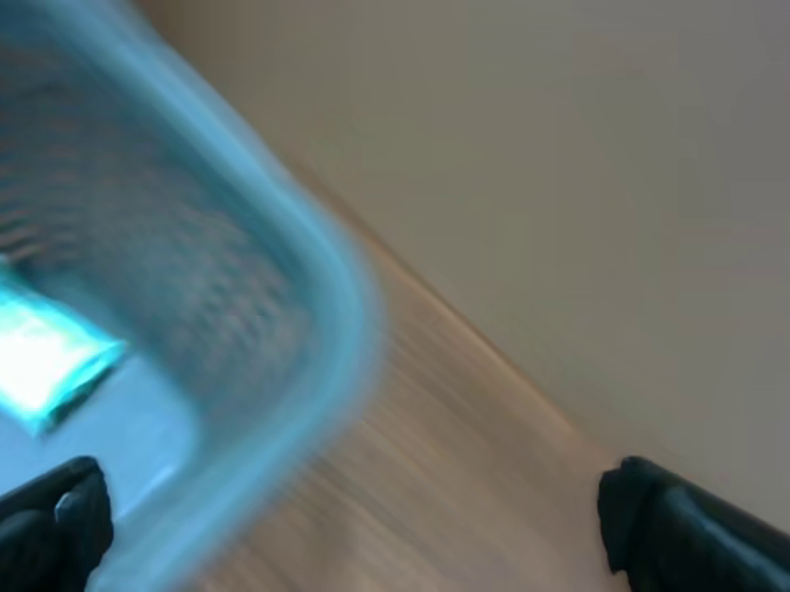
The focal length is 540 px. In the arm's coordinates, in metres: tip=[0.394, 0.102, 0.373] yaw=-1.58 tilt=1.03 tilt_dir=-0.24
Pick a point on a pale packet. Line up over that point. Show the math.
Pale packet: pixel (9, 349)
Where the gripper would land: (179, 576)
Gap right in the image ~ -0.147 m
Gap up in the image ~ 0.139 m
Image right, in the arm's axes = (cos(yaw), sin(yaw)) = (cos(-1.58), sin(-1.58)) = (-0.009, -1.000)
Image up, in the arm's axes = (-sin(yaw), cos(yaw)) = (1.000, -0.009)
Move = gap right * image right + gap up * image up = -0.147 * (-0.009, -1.000) + 0.139 * (1.000, -0.009) = (0.140, 0.146) m
New position = tip + move = (0.394, 0.102) + (0.140, 0.146) = (0.534, 0.248) m
Length of the move = sqrt(0.140**2 + 0.146**2) = 0.202 m
Already lined up (within 0.02 m)? 0.202 >= 0.02, so no
